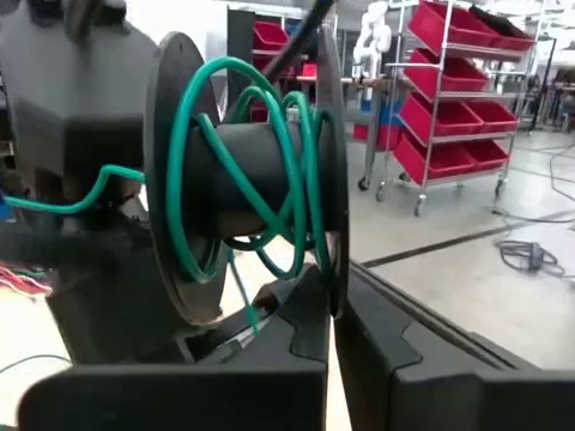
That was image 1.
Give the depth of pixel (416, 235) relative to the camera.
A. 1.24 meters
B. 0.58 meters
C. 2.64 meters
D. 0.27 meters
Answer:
C.
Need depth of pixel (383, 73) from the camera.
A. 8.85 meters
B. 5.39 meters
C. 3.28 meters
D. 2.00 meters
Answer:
C.
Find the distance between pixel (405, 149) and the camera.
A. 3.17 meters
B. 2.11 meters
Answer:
A.
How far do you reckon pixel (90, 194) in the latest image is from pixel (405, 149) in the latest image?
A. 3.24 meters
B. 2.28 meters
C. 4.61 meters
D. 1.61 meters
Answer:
A.
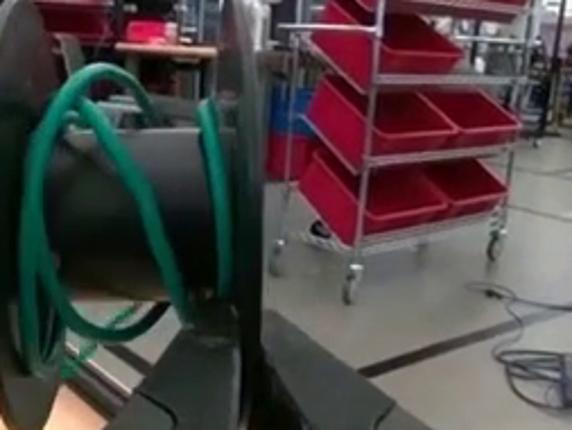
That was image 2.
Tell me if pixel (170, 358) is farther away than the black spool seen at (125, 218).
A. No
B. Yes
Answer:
A.
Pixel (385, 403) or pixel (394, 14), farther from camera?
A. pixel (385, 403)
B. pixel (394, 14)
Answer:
B.
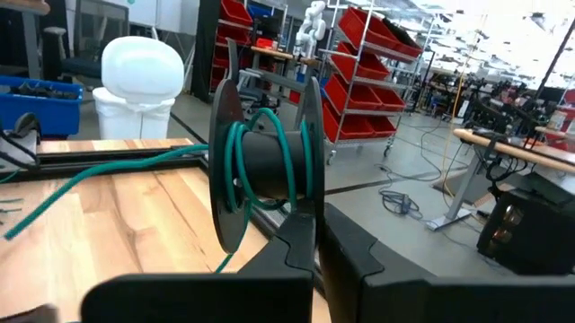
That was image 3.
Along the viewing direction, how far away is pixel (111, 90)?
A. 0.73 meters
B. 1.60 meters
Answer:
B.
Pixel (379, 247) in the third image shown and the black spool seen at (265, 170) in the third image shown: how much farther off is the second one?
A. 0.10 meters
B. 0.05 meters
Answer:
B.
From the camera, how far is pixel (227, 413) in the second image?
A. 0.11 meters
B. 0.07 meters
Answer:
B.
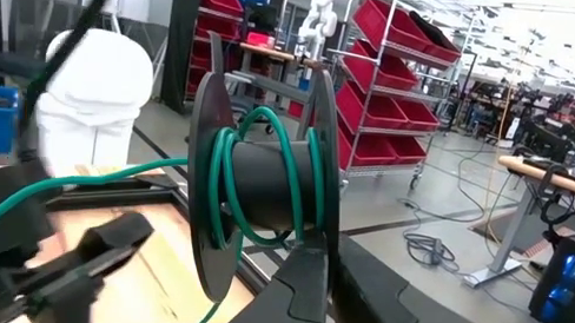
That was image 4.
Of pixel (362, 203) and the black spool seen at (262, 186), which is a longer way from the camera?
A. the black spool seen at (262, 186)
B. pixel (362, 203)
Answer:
B.
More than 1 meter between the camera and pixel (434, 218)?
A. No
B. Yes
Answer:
B.
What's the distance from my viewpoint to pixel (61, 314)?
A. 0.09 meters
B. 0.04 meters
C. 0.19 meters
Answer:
C.
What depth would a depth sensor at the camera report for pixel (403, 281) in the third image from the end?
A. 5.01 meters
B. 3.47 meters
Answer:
B.
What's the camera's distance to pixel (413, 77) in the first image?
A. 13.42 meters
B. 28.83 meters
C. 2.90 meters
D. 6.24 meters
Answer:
C.
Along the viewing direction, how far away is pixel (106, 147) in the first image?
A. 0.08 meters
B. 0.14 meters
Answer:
B.
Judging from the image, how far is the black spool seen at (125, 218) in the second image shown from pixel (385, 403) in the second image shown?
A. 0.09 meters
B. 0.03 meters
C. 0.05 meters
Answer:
C.
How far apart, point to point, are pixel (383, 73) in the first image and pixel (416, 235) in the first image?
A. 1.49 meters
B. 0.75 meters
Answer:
A.
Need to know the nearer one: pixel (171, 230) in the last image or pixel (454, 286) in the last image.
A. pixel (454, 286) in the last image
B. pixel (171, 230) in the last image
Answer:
B.
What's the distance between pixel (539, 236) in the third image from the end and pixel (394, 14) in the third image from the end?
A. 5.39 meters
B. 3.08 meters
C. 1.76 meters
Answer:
C.
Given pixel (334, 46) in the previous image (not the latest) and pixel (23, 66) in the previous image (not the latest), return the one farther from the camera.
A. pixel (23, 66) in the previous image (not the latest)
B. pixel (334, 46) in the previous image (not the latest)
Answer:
B.
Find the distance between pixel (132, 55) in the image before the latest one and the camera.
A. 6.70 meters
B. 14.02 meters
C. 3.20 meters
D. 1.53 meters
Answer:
D.
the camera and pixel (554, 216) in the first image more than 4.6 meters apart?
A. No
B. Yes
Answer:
A.
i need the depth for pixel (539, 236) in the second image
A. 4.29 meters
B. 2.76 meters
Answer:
A.
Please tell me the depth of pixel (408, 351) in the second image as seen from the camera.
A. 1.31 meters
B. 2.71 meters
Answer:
B.
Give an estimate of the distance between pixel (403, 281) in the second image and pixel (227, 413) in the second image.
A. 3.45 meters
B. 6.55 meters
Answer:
A.
